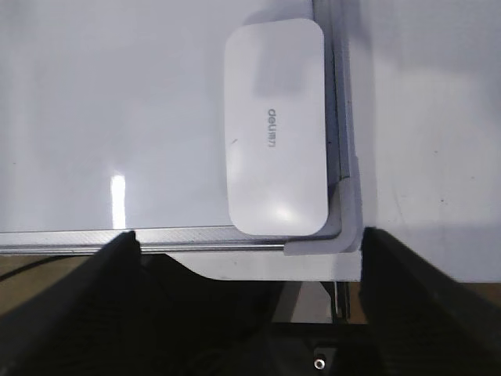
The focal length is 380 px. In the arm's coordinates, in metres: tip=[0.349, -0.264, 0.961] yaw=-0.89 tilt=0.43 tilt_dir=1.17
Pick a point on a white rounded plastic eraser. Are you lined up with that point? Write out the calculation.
White rounded plastic eraser: pixel (275, 125)
Going straight down, the gripper lands at: (283, 207)
Offset right in the picture ≈ -0.005 m
Offset up in the picture ≈ 0.048 m
Picture right, in the arm's axes = (cos(yaw), sin(yaw)) = (cos(-0.89), sin(-0.89)) = (0.629, -0.777)
Picture up, in the arm's axes = (-sin(yaw), cos(yaw)) = (0.777, 0.629)
Move = offset right · picture right + offset up · picture up = -0.005 · (0.629, -0.777) + 0.048 · (0.777, 0.629) = (0.034, 0.034) m
Target = tip + move = (0.349, -0.264) + (0.034, 0.034) = (0.383, -0.230) m
Length of the move = √(0.034² + 0.034²) = 0.048 m
Lined up (within 0.02 m)? 0.048 ≥ 0.02, so no
